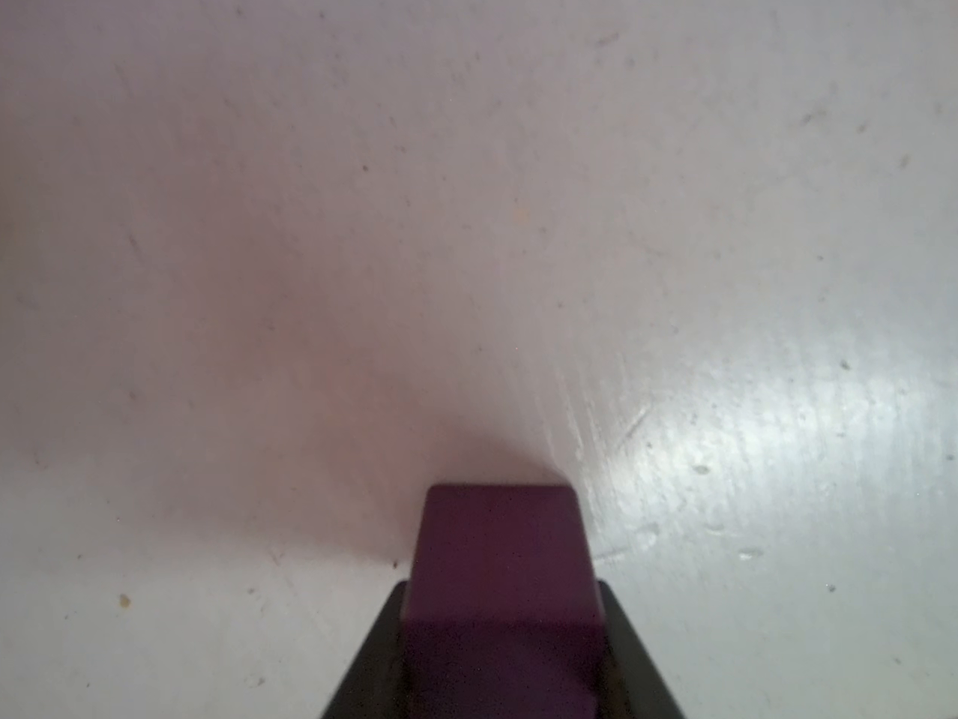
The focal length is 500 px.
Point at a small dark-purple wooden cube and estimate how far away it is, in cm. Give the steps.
Location: (501, 606)
Opposite edges: (402, 619), (603, 619)
Apparent size = 603 - 402 = 201 px
Actual size ≈ 3.0 cm
Distance = focal length · actual size / apparent size = 500 · 3.0 / 201 = 7.5 cm
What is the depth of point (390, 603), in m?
0.088
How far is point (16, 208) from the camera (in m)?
0.083
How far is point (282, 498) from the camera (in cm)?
10.0
